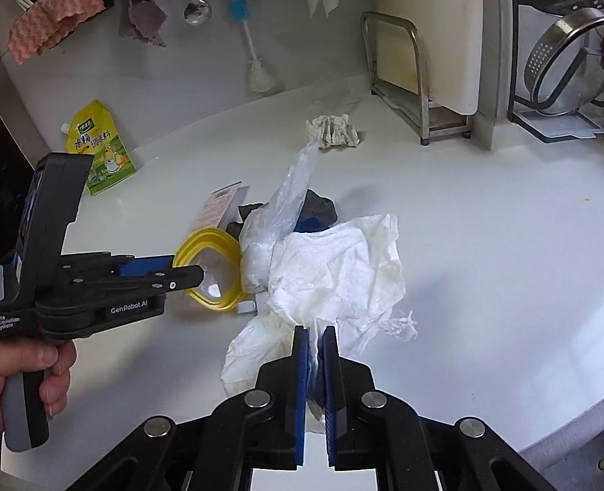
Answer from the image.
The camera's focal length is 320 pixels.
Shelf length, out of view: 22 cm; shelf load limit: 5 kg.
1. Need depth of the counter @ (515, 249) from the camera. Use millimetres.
253 millimeters
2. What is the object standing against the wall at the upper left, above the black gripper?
It is a yellow and green pouch with printing on it.
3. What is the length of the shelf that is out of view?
22 cm
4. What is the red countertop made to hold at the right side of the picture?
The countertop is white, not red; a metal rack stands there.
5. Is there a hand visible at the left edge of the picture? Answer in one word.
Yes
